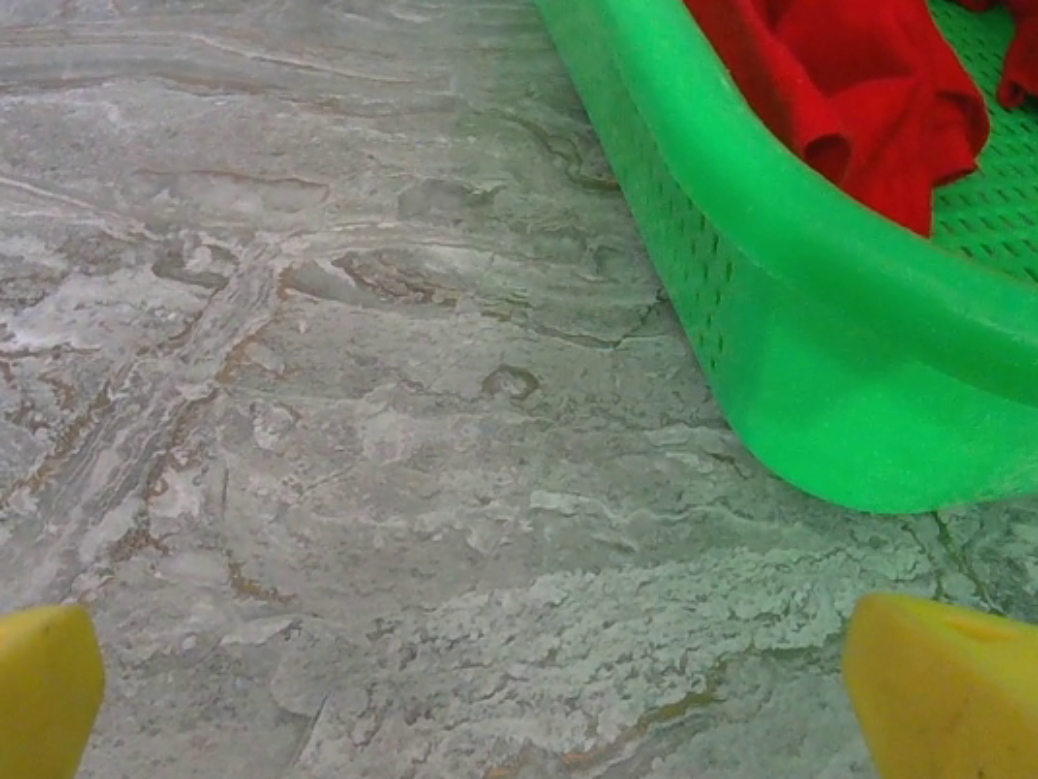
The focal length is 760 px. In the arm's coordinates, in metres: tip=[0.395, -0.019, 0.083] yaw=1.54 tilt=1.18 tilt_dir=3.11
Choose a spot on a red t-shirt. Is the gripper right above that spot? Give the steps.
Red t-shirt: at (812, 24)
Where the gripper would land: (472, 773)
Error right in the picture ≈ 0.098 m
Error up in the picture ≈ 0.171 m
Picture right, in the arm's axes = (cos(yaw), sin(yaw)) = (cos(1.54), sin(1.54)) = (0.031, 1.000)
Picture up, in the arm's axes = (-sin(yaw), cos(yaw)) = (-1.000, 0.031)
Move = error right × picture right + error up × picture up = 0.098 × (0.031, 1.000) + 0.171 × (-1.000, 0.031) = (-0.168, 0.103) m
Goal = tip + move = (0.395, -0.019) + (-0.168, 0.103) = (0.227, 0.084) m
Distance to move = √((-0.168)² + 0.103²) = 0.197 m
Lined up (within 0.02 m)? 0.197 ≥ 0.02, so no
